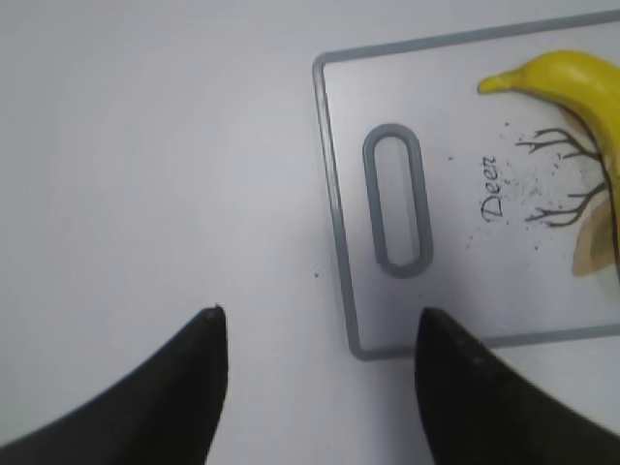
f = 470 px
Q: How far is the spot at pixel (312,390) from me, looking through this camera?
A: Close to 0.358 metres.
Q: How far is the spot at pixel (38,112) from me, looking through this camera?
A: Close to 0.359 metres.
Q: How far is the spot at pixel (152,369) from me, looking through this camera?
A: Close to 0.087 metres.
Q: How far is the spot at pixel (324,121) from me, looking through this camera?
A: Close to 0.342 metres.
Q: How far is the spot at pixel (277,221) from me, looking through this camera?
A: Close to 0.352 metres.
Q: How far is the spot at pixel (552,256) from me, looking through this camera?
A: Close to 0.334 metres.
